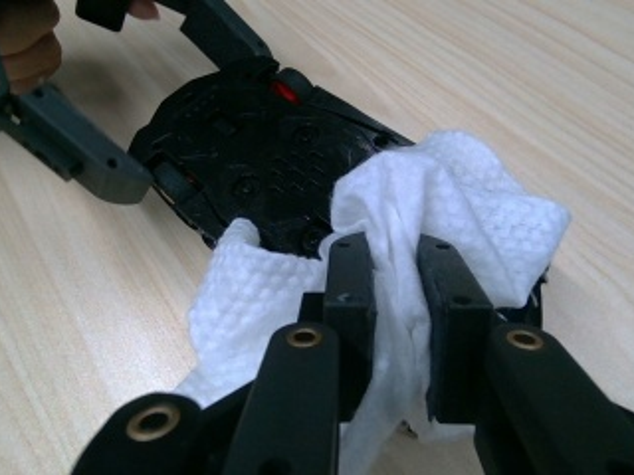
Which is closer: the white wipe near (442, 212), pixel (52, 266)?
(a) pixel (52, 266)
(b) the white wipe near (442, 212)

(b) the white wipe near (442, 212)

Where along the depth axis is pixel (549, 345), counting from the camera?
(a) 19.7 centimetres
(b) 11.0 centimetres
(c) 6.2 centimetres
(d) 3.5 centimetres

(c) 6.2 centimetres

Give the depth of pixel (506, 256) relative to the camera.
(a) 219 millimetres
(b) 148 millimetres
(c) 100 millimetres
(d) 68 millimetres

(c) 100 millimetres

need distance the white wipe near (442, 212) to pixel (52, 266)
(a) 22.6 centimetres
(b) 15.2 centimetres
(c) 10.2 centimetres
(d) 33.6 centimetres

(b) 15.2 centimetres

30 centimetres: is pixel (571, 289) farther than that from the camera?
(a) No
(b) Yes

(a) No

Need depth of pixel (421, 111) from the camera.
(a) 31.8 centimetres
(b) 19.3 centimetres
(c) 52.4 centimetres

(b) 19.3 centimetres

